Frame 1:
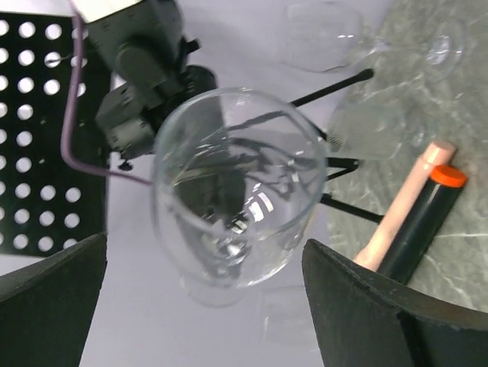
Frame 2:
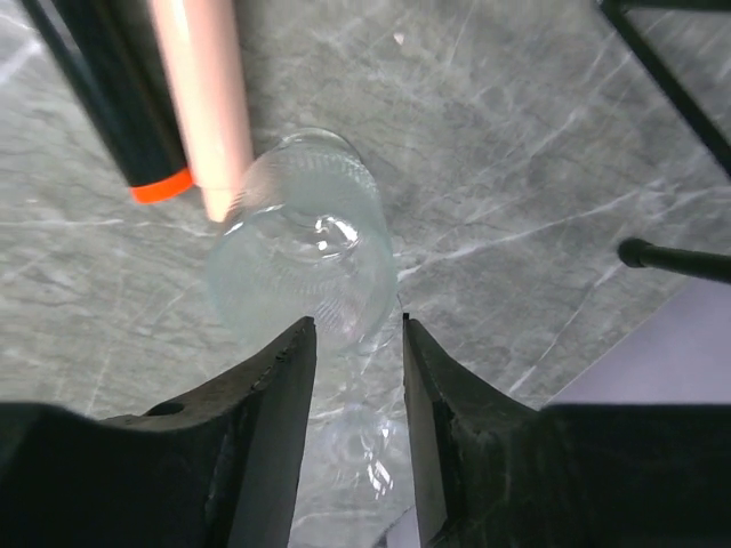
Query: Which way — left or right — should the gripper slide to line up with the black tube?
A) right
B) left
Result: B
